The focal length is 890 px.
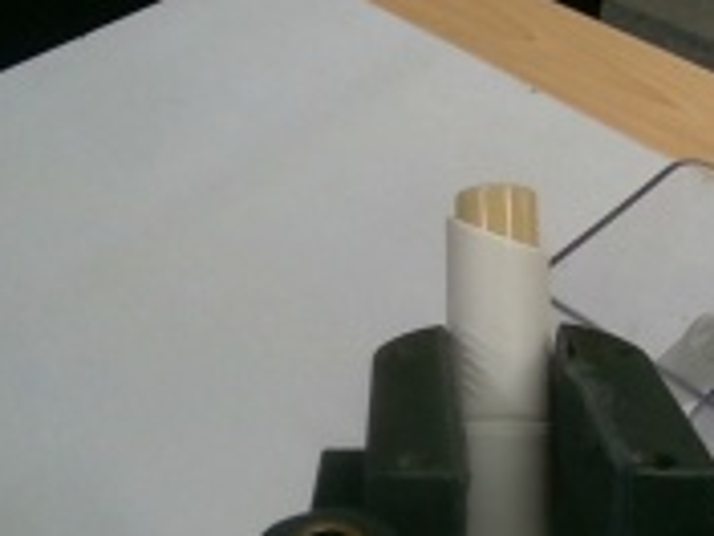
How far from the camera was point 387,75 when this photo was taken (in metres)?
0.429

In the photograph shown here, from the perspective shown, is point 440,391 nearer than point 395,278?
Yes

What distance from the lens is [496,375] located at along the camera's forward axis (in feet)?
0.310

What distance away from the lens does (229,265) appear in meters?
0.342

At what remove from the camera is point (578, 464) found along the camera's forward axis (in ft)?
0.273

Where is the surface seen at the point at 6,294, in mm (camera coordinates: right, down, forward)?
(-130, 11, 341)

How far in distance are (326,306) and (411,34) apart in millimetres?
188

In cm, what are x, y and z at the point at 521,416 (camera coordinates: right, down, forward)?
(1.8, 1.6, 9.4)

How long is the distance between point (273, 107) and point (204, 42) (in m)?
0.070

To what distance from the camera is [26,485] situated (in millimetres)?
278

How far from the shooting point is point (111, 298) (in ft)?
1.100

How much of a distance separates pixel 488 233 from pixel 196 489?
0.200 meters

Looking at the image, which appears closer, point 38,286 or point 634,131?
point 38,286

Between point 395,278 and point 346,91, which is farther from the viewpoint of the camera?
point 346,91

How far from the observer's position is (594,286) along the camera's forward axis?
20.0cm

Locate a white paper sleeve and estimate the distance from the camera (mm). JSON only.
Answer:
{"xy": [496, 282], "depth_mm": 95}

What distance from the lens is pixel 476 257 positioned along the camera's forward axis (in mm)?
96

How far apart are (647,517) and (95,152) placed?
14.35 inches
